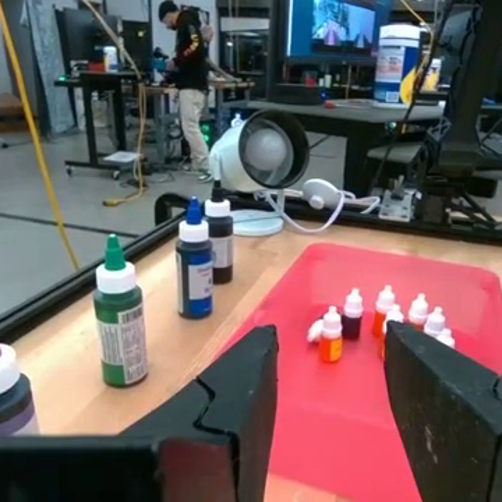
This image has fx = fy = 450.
Could you tell me the width of the green-capped bottle at pixel (119, 293)?
Approximately 32 mm.
What's the depth to the red tray?
Approximately 263 mm.
The small food coloring bottle at pixel (329, 342) and the green-capped bottle at pixel (119, 293): which of them is farther from the lens?
The small food coloring bottle.
